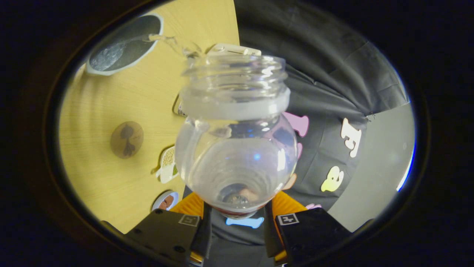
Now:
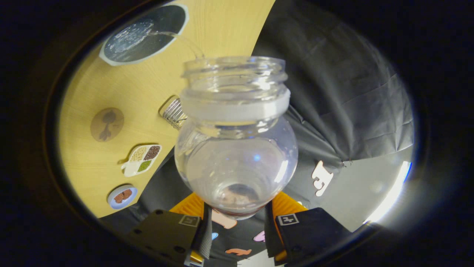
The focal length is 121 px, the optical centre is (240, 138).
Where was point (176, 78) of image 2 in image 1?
[177, 76]
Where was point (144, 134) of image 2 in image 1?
[167, 137]
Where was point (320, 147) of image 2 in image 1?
[340, 104]
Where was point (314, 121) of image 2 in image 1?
[326, 81]
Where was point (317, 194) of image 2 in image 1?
[352, 155]
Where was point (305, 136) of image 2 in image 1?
[322, 96]
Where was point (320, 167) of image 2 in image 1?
[346, 125]
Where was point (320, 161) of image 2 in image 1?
[345, 119]
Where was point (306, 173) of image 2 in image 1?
[335, 133]
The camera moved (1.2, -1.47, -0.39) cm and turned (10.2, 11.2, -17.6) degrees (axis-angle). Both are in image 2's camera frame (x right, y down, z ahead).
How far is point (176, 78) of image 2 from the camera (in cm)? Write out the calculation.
Same point in image 1: (177, 76)
Lens distortion: too large to triangulate
Depth by eye: about 24.9 cm
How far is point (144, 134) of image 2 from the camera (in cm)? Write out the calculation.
Same point in image 1: (167, 137)
Lens distortion: too large to triangulate
Depth by eye: about 27.8 cm
